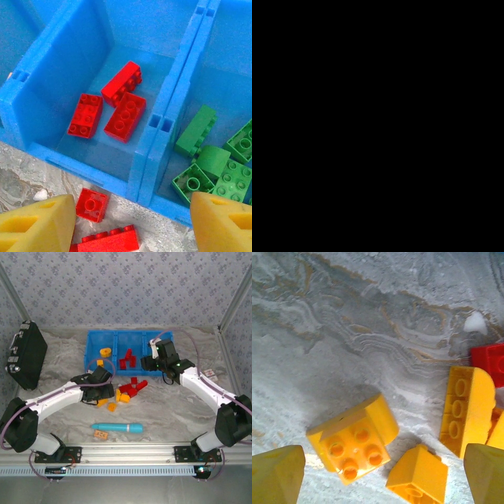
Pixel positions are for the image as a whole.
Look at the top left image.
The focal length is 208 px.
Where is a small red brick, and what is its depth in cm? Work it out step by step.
Location: (92, 204)
Edges: (87, 219), (96, 192)
Apparent size = √((96 − 87)² + (219 − 192)²) = 28 px
Actual size ≈ 3.2 cm
Depth = focal length × actual size / apparent size = 208 × 3.2 / 28 = 23.8 cm
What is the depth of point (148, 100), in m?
0.30
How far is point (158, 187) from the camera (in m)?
0.24
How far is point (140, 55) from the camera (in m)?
0.34
